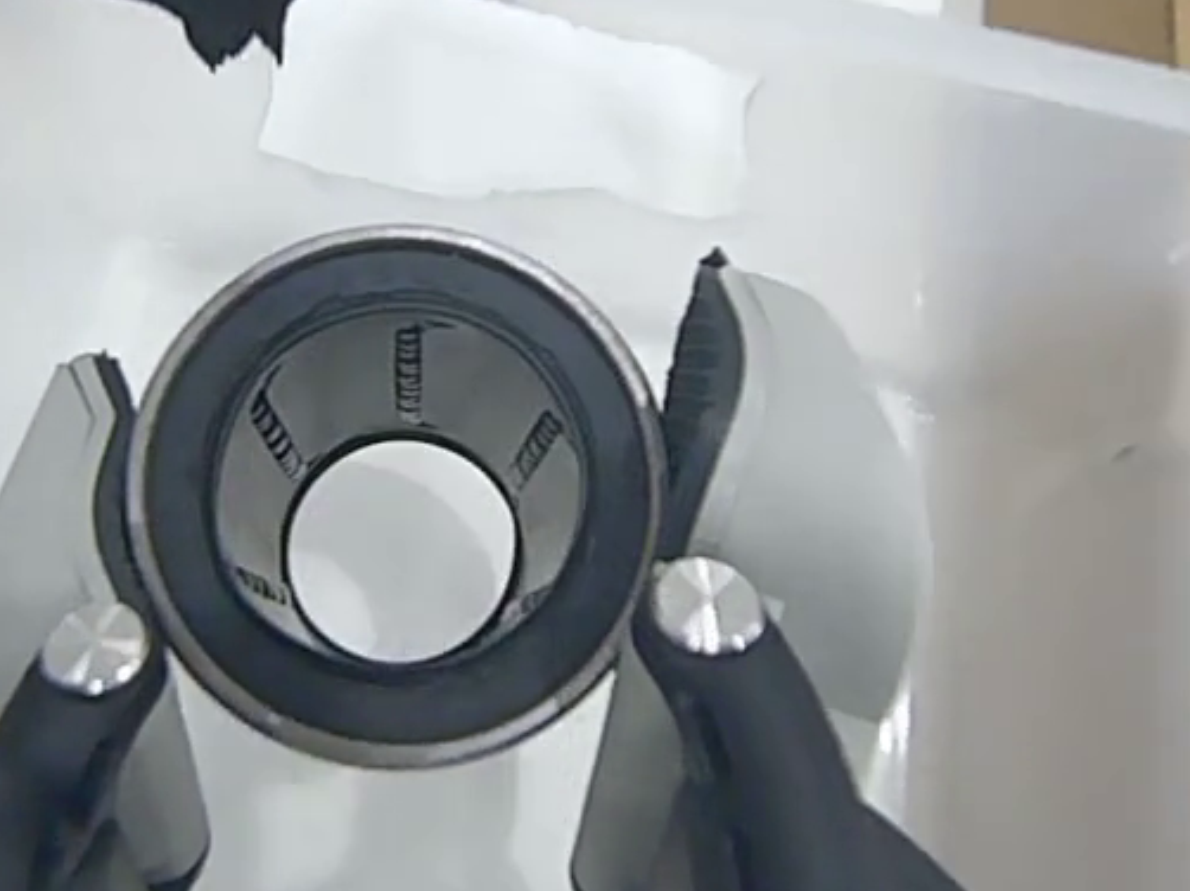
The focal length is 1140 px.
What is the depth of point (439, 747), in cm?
10.2
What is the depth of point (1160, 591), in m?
0.161
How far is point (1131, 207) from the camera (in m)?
0.163
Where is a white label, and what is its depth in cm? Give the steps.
Position in the image: (503, 117)
Opposite edges: (275, 68), (745, 130)
Span in the image = √((745 − 275)² + (130 − 68)²) = 474 px
Actual span ≈ 7.1 cm
Distance from the camera = focal length × actual span ÷ span in the image = 1140 × 7.1 ÷ 474 = 17.1 cm
